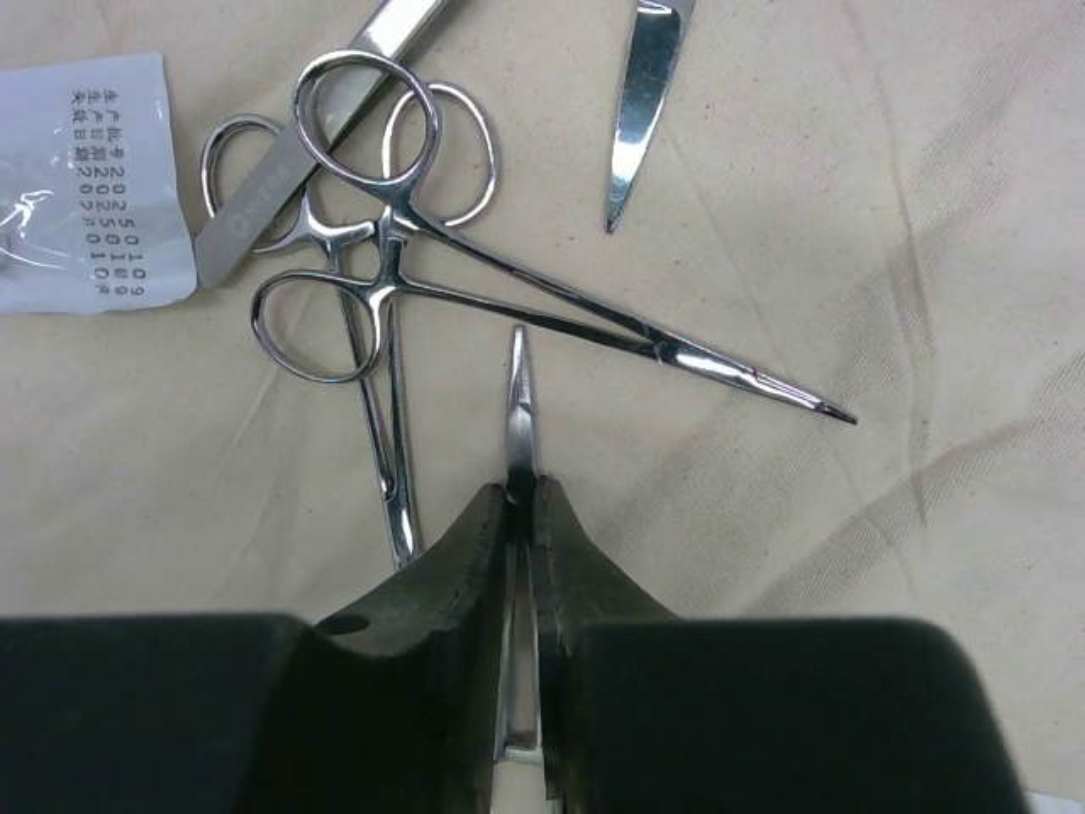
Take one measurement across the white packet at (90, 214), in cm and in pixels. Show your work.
True size ~ 5.0 cm
Edge pixels: (75, 62), (100, 310)
Apparent size = sqrt((100 - 75)**2 + (310 - 62)**2) = 249 px
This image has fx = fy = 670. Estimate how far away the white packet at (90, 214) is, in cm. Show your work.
Depth = focal length * true size / apparent size = 670 * 5.0 / 249 = 13.5 cm
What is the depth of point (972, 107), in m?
0.123
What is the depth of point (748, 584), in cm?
14.8
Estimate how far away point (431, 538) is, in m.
0.154
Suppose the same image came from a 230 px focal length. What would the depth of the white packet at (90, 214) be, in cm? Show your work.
Depth = focal length * true size / apparent size = 230 * 5.0 / 249 = 4.6 cm
